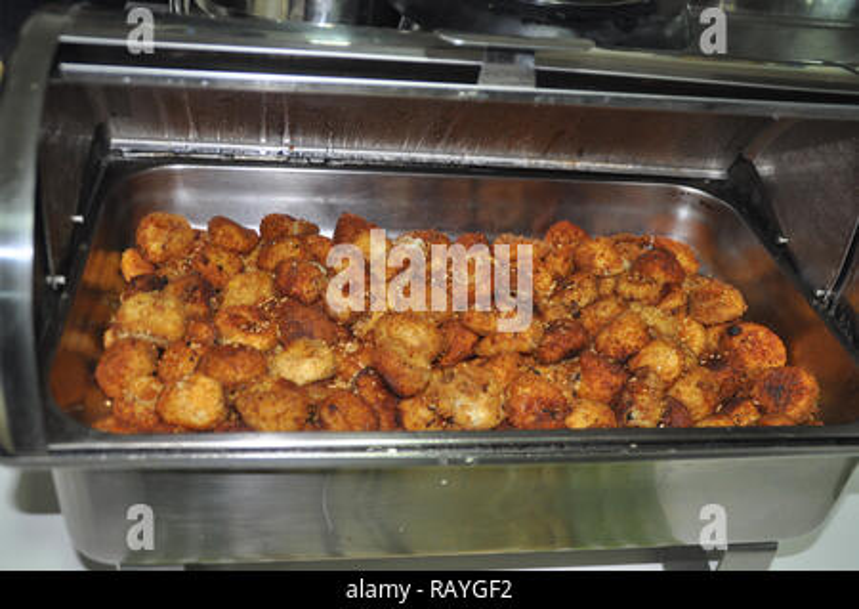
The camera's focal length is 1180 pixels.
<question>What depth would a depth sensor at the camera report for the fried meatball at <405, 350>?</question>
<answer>Around 71.9 cm</answer>
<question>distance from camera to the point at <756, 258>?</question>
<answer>Around 82.3 cm</answer>
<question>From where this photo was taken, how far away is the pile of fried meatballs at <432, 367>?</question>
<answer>Around 74.0 cm</answer>
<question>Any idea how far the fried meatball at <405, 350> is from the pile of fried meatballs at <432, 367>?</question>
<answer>Around 2.9 cm</answer>
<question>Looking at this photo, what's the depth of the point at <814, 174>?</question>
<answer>Around 80.4 cm</answer>
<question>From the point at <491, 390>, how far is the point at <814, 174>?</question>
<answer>Around 28.5 cm</answer>
